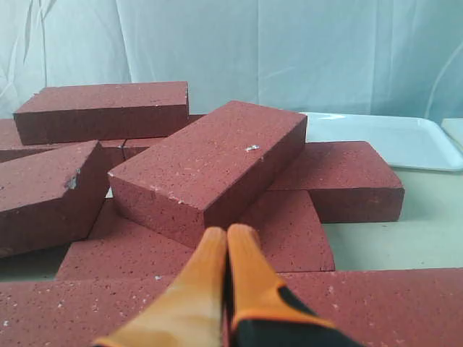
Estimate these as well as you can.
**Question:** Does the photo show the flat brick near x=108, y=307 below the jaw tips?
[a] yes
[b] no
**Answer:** a

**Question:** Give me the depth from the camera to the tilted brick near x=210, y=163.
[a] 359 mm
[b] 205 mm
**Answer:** a

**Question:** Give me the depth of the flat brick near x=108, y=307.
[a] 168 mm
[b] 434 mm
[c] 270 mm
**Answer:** c

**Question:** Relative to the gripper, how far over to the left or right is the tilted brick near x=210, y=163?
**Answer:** Left: 17 mm

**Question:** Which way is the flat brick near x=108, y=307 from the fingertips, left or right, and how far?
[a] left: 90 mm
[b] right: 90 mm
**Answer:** a

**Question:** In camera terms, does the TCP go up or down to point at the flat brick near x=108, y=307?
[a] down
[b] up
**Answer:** a

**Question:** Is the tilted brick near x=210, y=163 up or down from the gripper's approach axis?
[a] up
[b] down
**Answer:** b

